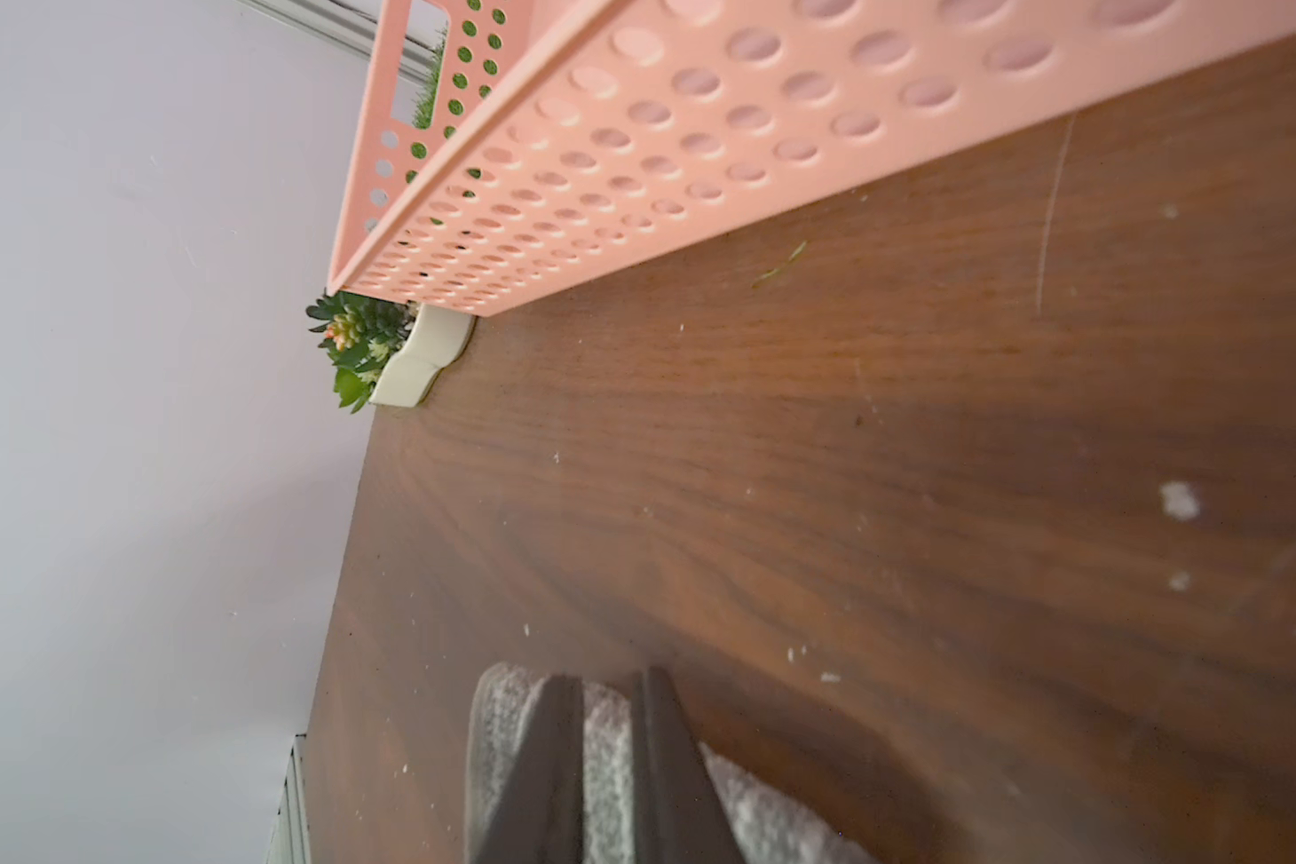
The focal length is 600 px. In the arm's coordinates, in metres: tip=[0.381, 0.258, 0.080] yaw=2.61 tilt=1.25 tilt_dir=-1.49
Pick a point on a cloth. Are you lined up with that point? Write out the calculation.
Cloth: at (801, 858)
Going straight down, the gripper lands at: (853, 696)
Error right in the picture ≈ -0.005 m
Error up in the picture ≈ -0.025 m
Picture right, in the arm's axes = (cos(yaw), sin(yaw)) = (cos(2.61), sin(2.61)) = (-0.862, 0.507)
Picture up, in the arm's axes = (-sin(yaw), cos(yaw)) = (-0.507, -0.862)
Move = error right * picture right + error up * picture up = -0.005 * (-0.862, 0.507) + (-0.025) * (-0.507, -0.862) = (0.017, 0.019) m
Goal = tip + move = (0.381, 0.258) + (0.017, 0.019) = (0.398, 0.277) m
Distance to move = sqrt(0.017^2 + 0.019^2) = 0.025 m
Lined up (within 0.02 m)? 0.025 >= 0.02, so no
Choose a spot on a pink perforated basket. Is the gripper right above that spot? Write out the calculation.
Pink perforated basket: at (753, 14)
Going straight down, the gripper lands at: (853, 696)
Error right in the picture ≈ 0.049 m, after correcting for the viewing angle (in raw pixels, the point is left of the landing spot)
Error up in the picture ≈ 0.094 m
Picture right, in the arm's axes = (cos(yaw), sin(yaw)) = (cos(2.61), sin(2.61)) = (-0.862, 0.507)
Picture up, in the arm's axes = (-sin(yaw), cos(yaw)) = (-0.507, -0.862)
Move = error right * picture right + error up * picture up = 0.049 * (-0.862, 0.507) + 0.094 * (-0.507, -0.862) = (-0.090, -0.056) m
Goal = tip + move = (0.381, 0.258) + (-0.090, -0.056) = (0.291, 0.202) m
Distance to move = sqrt((-0.090)^2 + (-0.056)^2) = 0.106 m
Lined up (within 0.02 m)? 0.106 >= 0.02, so no
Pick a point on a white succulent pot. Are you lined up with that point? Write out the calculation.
White succulent pot: at (439, 336)
Going straight down, the gripper lands at: (853, 696)
Error right in the picture ≈ -0.256 m
Error up in the picture ≈ 0.183 m
Picture right, in the arm's axes = (cos(yaw), sin(yaw)) = (cos(2.61), sin(2.61)) = (-0.862, 0.507)
Picture up, in the arm's axes = (-sin(yaw), cos(yaw)) = (-0.507, -0.862)
Move = error right * picture right + error up * picture up = -0.256 * (-0.862, 0.507) + 0.183 * (-0.507, -0.862) = (0.128, -0.288) m
Goal = tip + move = (0.381, 0.258) + (0.128, -0.288) = (0.509, -0.030) m
Distance to move = sqrt(0.128^2 + (-0.288)^2) = 0.315 m
Lined up (within 0.02 m)? 0.315 >= 0.02, so no
